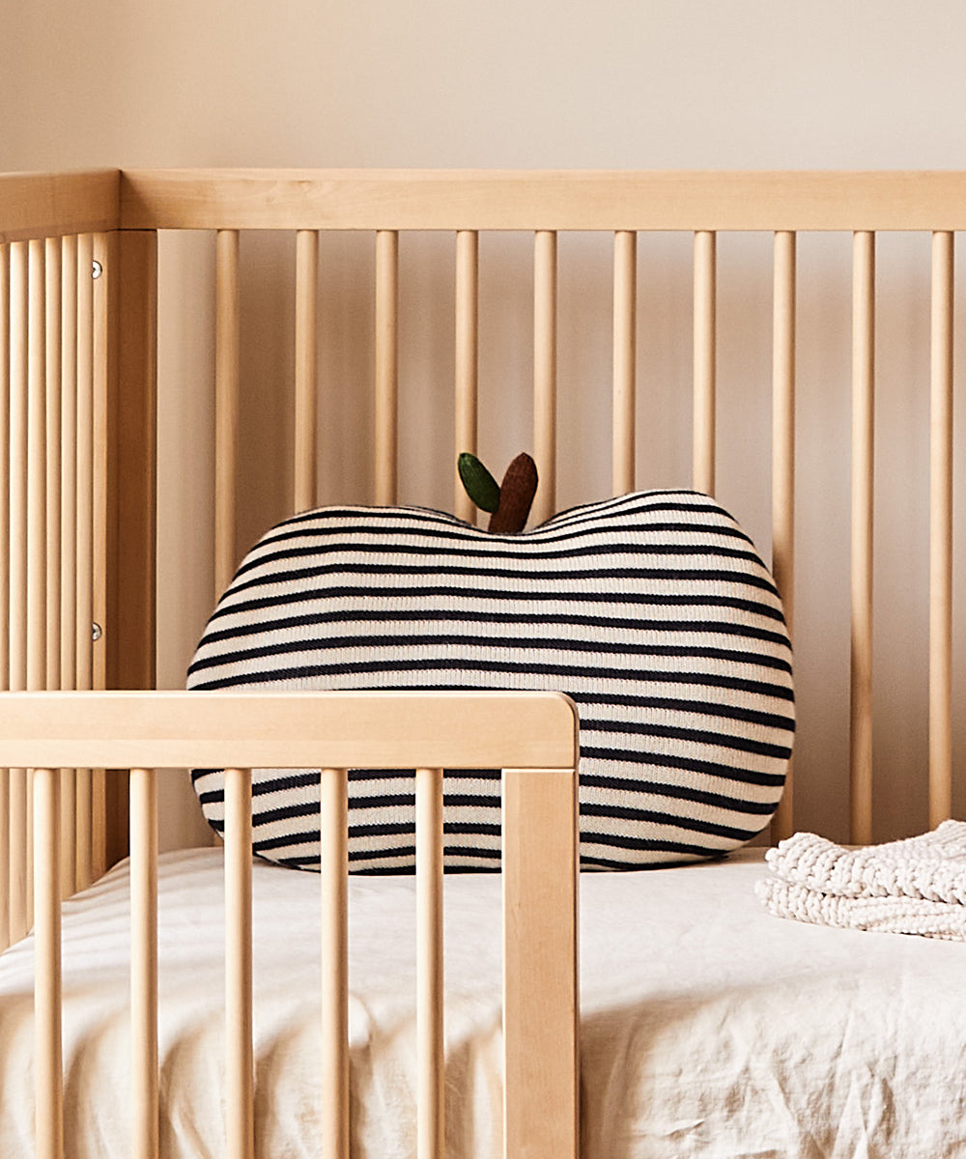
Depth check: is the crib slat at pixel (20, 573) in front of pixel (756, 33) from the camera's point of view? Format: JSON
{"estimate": true}
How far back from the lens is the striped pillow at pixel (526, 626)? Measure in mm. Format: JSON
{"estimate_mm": 1737}
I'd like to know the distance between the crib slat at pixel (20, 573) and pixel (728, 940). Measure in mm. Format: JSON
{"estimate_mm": 593}
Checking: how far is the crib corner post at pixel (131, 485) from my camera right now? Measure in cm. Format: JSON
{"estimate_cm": 188}
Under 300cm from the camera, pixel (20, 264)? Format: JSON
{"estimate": true}
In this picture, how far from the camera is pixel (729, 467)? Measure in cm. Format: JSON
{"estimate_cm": 206}
